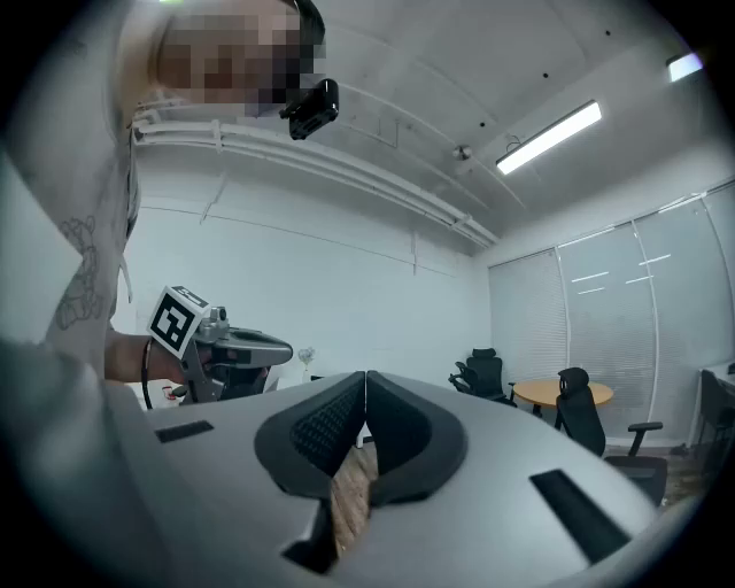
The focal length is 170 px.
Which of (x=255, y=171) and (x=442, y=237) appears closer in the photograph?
(x=255, y=171)

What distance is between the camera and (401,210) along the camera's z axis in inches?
89.21

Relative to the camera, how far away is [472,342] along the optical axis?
243.8cm

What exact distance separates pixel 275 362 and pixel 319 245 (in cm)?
164.0

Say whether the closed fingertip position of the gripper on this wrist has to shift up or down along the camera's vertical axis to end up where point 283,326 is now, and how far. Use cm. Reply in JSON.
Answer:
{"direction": "down", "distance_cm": 25.4}

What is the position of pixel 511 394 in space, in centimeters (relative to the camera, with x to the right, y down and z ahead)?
(172.6, 122.7, 155.3)

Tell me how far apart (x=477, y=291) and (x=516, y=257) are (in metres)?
0.807

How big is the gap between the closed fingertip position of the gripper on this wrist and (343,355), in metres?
1.641

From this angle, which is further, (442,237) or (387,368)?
(442,237)

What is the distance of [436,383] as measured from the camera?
6.705 ft

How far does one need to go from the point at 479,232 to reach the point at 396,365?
87.22 inches

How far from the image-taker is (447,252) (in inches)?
98.74

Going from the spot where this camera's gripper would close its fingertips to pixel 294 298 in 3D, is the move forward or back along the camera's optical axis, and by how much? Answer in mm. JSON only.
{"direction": "forward", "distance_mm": 1427}

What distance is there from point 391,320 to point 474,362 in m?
1.456

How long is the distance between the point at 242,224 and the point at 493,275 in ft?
10.995

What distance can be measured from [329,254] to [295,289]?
49.5 centimetres

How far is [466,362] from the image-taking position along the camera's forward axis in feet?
7.330

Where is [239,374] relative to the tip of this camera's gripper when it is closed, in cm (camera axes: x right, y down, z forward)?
(-18.7, 7.2, 10.6)

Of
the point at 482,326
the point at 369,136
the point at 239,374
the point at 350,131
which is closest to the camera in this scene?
the point at 239,374

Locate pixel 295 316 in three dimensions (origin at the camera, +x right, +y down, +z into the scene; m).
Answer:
(-0.656, 0.219, 1.510)

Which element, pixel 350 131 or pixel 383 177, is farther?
pixel 350 131

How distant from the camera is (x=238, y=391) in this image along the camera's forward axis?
217 mm

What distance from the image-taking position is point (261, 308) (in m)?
1.397

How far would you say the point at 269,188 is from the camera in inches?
61.81

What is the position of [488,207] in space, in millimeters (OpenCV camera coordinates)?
(1974, -1393, 2342)

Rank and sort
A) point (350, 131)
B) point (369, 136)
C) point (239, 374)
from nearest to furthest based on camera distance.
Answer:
point (239, 374) < point (369, 136) < point (350, 131)

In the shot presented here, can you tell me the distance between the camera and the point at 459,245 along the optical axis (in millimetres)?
2693
